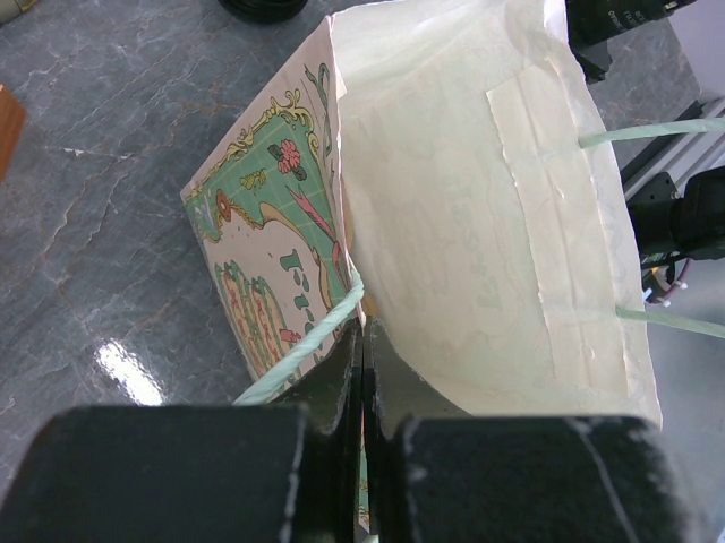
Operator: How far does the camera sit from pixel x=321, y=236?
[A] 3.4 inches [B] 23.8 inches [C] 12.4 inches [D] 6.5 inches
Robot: [D]
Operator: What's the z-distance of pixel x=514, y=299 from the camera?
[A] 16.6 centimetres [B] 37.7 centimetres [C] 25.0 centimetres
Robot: [C]
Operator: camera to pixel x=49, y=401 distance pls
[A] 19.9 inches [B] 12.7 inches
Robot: [B]
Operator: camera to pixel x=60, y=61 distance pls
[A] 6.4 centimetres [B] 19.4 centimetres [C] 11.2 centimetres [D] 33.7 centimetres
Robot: [D]
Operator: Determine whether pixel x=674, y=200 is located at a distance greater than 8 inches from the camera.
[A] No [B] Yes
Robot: [B]
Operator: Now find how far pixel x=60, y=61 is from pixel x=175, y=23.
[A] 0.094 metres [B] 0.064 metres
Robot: [A]
